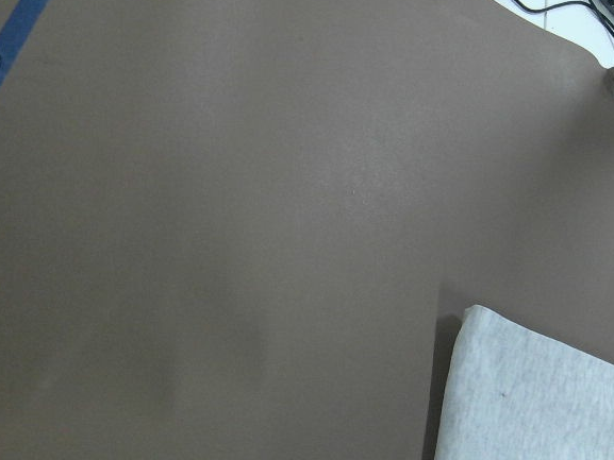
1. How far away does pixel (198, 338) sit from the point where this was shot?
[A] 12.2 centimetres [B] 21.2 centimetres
[B] 21.2 centimetres
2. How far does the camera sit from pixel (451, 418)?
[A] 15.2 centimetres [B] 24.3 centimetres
[B] 24.3 centimetres
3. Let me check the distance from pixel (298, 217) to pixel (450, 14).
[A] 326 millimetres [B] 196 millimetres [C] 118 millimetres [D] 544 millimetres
[B] 196 millimetres
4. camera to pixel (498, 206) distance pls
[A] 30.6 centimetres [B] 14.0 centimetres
[A] 30.6 centimetres
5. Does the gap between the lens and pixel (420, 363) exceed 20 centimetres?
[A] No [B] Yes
[B] Yes
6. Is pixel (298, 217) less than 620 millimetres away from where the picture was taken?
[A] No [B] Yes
[B] Yes
